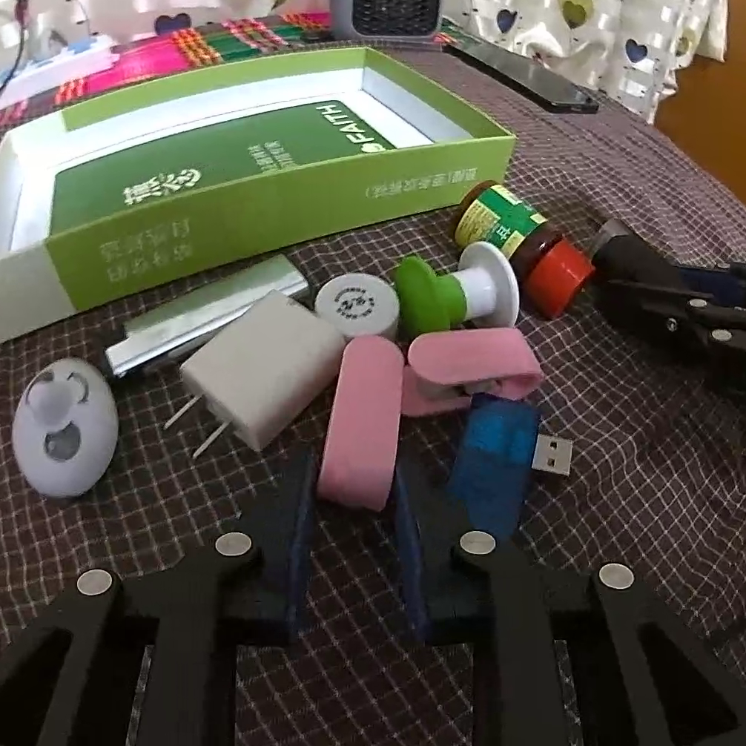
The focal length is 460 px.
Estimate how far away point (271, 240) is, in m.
0.171
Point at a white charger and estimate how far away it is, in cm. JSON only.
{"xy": [269, 364], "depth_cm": 12.5}
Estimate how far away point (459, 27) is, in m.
0.507
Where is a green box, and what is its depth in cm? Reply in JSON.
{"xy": [129, 190], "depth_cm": 20.0}
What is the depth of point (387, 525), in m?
0.117
